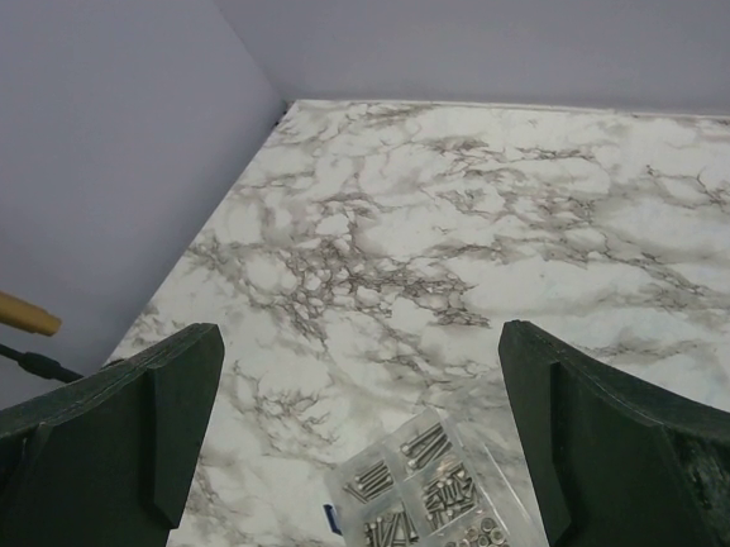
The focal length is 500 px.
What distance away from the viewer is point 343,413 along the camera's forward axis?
562 mm

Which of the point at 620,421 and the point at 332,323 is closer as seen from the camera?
the point at 620,421

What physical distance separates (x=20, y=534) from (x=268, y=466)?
533mm

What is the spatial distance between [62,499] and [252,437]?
552 mm

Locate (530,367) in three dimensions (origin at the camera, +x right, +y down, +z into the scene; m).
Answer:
(0.040, 0.023, 0.120)

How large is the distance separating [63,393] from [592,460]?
9.6cm

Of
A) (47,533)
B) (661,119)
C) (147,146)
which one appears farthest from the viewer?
(147,146)

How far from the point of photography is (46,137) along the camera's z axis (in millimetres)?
700

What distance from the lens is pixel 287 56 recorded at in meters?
0.881

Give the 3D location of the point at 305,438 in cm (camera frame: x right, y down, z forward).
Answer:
(-6.7, 18.6, 56.5)

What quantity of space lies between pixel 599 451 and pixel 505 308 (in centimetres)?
47.5

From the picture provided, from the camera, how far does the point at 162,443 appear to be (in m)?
0.110

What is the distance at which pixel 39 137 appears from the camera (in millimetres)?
695

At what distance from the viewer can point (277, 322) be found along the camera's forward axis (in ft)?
2.219

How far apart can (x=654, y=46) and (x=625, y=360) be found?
35.0 cm

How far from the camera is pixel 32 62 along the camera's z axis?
0.671m

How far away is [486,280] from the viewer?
573 mm

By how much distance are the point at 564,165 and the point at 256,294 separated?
45.3cm

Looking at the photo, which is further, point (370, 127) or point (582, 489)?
point (370, 127)

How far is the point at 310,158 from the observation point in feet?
2.762

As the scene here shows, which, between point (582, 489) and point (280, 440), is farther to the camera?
point (280, 440)

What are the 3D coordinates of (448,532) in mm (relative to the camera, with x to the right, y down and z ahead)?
(75, 233, 444)

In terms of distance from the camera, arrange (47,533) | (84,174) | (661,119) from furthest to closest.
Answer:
(84,174) → (661,119) → (47,533)
